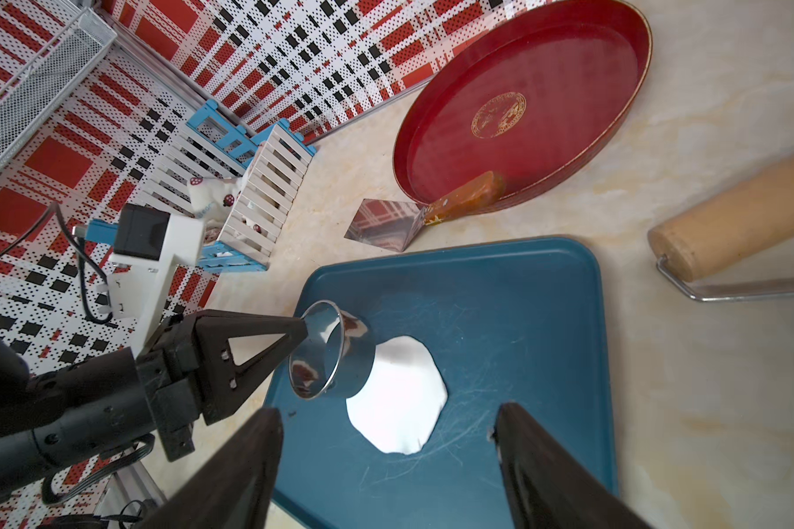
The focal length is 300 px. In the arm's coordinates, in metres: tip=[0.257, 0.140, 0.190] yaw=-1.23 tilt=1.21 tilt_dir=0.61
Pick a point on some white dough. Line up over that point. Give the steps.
White dough: pixel (395, 408)
Spot straight below the gripper: (528, 472)
Gap right in the image ≈ -0.106 m
Gap up in the image ≈ 0.050 m
Image right, in the arm's axes = (cos(yaw), sin(yaw)) = (cos(-1.23), sin(-1.23)) = (0.334, -0.942)
Image up, in the arm's axes = (-sin(yaw), cos(yaw)) = (0.942, 0.334)
Move = gap right · image right + gap up · image up = -0.106 · (0.334, -0.942) + 0.050 · (0.942, 0.334) = (0.012, 0.117) m
New position = tip + move = (0.257, 0.140) + (0.012, 0.117) = (0.269, 0.257) m
Distance to move = √(0.012² + 0.117²) = 0.118 m
Lined up already (within 0.02 m)? 0.118 ≥ 0.02, so no
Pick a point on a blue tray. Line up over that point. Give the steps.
Blue tray: pixel (500, 305)
Spot straight below the gripper: (528, 472)
Gap right in the image ≈ 0.011 m (as if seen from straight overhead; perspective puts the point's pixel left of the landing spot)
Gap up in the image ≈ 0.118 m
Image right, in the arm's axes = (cos(yaw), sin(yaw)) = (cos(-1.23), sin(-1.23)) = (0.334, -0.942)
Image up, in the arm's axes = (-sin(yaw), cos(yaw)) = (0.942, 0.334)
Move = gap right · image right + gap up · image up = 0.011 · (0.334, -0.942) + 0.118 · (0.942, 0.334) = (0.115, 0.029) m
New position = tip + move = (0.257, 0.140) + (0.115, 0.029) = (0.372, 0.169) m
Distance to move = √(0.115² + 0.029²) = 0.119 m
Lined up already (within 0.02 m)? 0.119 ≥ 0.02, so no
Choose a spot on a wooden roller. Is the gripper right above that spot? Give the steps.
Wooden roller: pixel (709, 228)
Spot straight below the gripper: (528, 472)
Gap right in the image ≈ 0.148 m
Gap up in the image ≈ 0.108 m
Image right, in the arm's axes = (cos(yaw), sin(yaw)) = (cos(-1.23), sin(-1.23)) = (0.334, -0.942)
Image up, in the arm's axes = (-sin(yaw), cos(yaw)) = (0.942, 0.334)
Move = gap right · image right + gap up · image up = 0.148 · (0.334, -0.942) + 0.108 · (0.942, 0.334) = (0.151, -0.103) m
New position = tip + move = (0.257, 0.140) + (0.151, -0.103) = (0.408, 0.037) m
Distance to move = √(0.151² + (-0.103)²) = 0.183 m
Lined up (within 0.02 m)? 0.183 ≥ 0.02, so no
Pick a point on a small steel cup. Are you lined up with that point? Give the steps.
Small steel cup: pixel (315, 359)
Spot straight below the gripper: (528, 472)
Gap right in the image ≈ -0.132 m
Gap up in the image ≈ 0.076 m
Image right, in the arm's axes = (cos(yaw), sin(yaw)) = (cos(-1.23), sin(-1.23)) = (0.334, -0.942)
Image up, in the arm's axes = (-sin(yaw), cos(yaw)) = (0.942, 0.334)
Move = gap right · image right + gap up · image up = -0.132 · (0.334, -0.942) + 0.076 · (0.942, 0.334) = (0.028, 0.150) m
New position = tip + move = (0.257, 0.140) + (0.028, 0.150) = (0.285, 0.290) m
Distance to move = √(0.028² + 0.150²) = 0.153 m
Lined up (within 0.02 m)? 0.153 ≥ 0.02, so no
